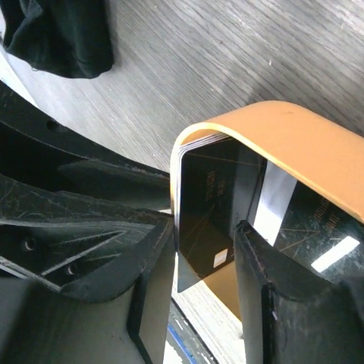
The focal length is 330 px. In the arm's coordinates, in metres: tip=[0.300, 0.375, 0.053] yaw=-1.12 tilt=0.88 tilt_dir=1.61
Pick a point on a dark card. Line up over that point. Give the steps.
Dark card: at (208, 220)
Going straight down, the gripper lands at: (235, 207)
Offset right in the picture: about -0.005 m
Offset up in the picture: about -0.004 m
Picture right, in the arm's axes = (cos(yaw), sin(yaw)) = (cos(-1.12), sin(-1.12)) = (0.436, -0.900)
Picture up, in the arm's axes = (-sin(yaw), cos(yaw)) = (0.900, 0.436)
Move = offset right * picture right + offset up * picture up = -0.005 * (0.436, -0.900) + (-0.004) * (0.900, 0.436) = (-0.006, 0.003) m
Goal = tip + move = (0.300, 0.375) + (-0.006, 0.003) = (0.294, 0.378) m
Length of the move = sqrt((-0.006)^2 + 0.003^2) = 0.007 m
Already lined up (within 0.02 m)? 0.007 < 0.02, so yes
